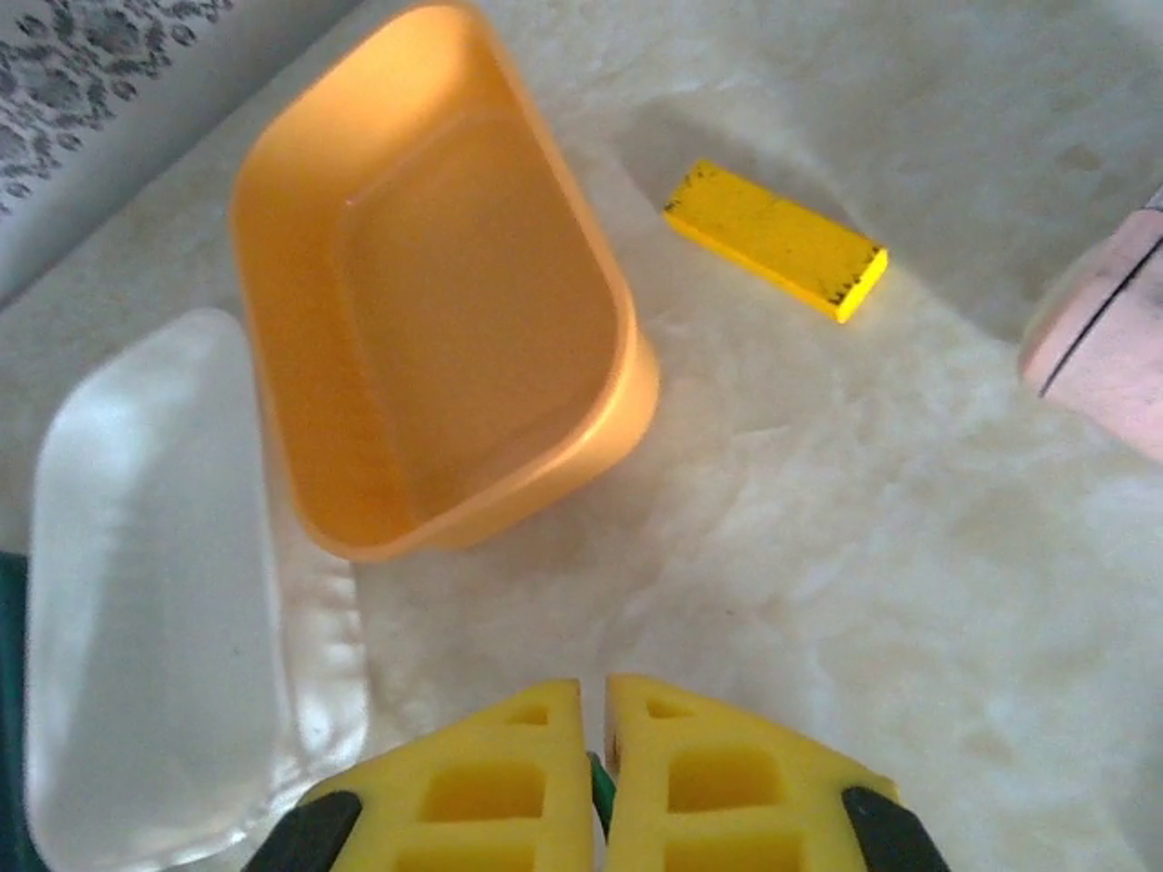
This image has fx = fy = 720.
The real-world width of the yellow block at [825, 264] is close to 3.0 cm.
Comparing the orange-yellow oval plastic tray with the yellow block at [825, 264], the nearer to the camera is the yellow block.
